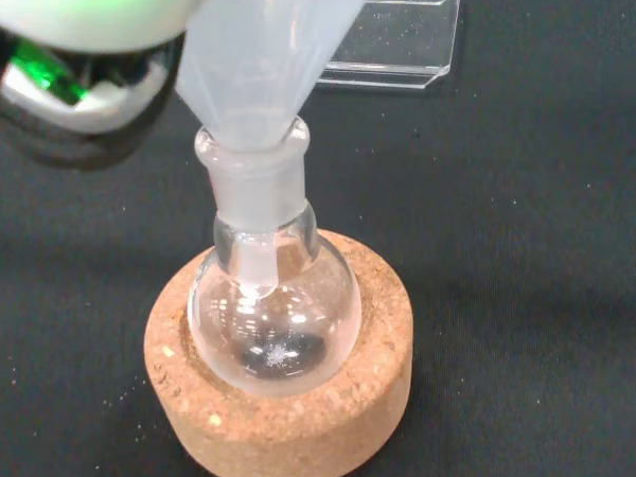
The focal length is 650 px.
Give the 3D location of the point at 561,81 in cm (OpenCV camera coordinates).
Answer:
(12.1, -7.9, 32.5)

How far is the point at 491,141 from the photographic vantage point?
294 millimetres

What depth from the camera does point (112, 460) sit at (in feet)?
0.640

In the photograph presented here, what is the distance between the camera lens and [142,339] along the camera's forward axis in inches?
8.93

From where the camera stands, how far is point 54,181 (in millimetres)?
293

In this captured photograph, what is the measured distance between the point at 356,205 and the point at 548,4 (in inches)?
8.09

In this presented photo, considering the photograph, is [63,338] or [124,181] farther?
[124,181]

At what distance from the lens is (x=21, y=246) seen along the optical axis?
264mm

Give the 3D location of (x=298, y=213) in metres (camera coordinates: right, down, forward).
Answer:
(-0.005, -0.006, 0.161)

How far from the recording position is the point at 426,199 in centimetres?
26.9

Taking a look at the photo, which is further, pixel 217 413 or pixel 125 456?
pixel 125 456

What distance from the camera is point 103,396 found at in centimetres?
21.1

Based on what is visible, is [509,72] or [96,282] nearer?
[96,282]

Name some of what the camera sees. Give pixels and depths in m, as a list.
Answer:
- flask (274, 305): 0.171 m

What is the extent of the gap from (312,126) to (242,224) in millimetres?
164

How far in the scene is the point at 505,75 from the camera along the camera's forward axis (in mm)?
332

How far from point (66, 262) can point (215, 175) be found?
134mm

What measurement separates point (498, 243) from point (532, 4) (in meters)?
0.203
